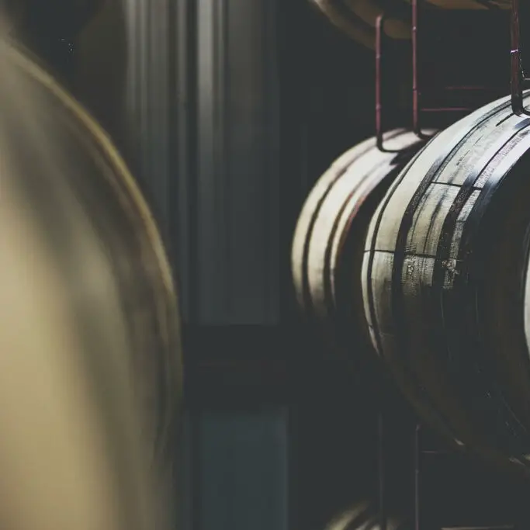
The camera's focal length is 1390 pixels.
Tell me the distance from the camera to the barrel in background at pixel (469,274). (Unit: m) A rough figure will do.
2.3 metres
